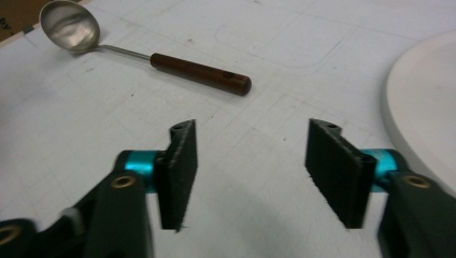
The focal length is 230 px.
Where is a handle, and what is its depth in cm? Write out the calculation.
Location: (233, 83)
Edges: (198, 82), (202, 64)
Apparent size = √((202 − 198)² + (82 − 64)²) = 18 px
True size ≈ 1.8 cm
Distance = focal length × true size ÷ apparent size = 230 × 1.8 ÷ 18 = 23.0 cm
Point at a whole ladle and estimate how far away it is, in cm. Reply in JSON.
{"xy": [70, 27], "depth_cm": 32.4}
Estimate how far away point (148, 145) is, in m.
0.209
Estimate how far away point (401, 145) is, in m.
0.160
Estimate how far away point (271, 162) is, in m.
0.177
